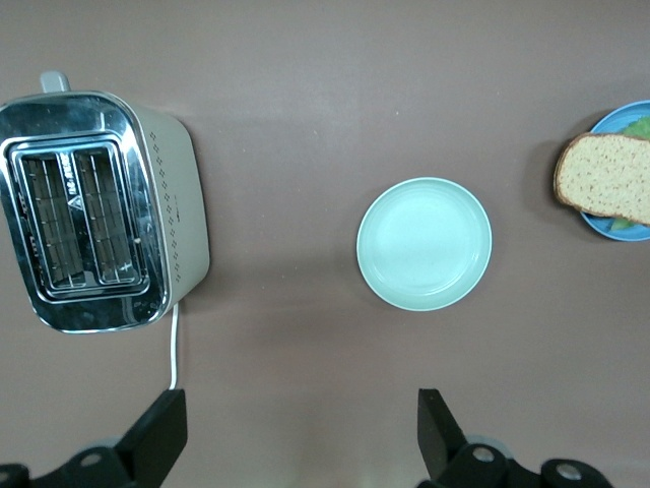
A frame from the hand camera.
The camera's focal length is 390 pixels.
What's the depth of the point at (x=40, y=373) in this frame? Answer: 625 millimetres
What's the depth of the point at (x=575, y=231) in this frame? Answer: 601 millimetres
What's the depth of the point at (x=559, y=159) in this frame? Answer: 557 millimetres
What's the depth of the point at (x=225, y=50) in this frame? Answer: 542 millimetres
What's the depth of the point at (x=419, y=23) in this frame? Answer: 540 millimetres
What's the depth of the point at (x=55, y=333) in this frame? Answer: 613 millimetres
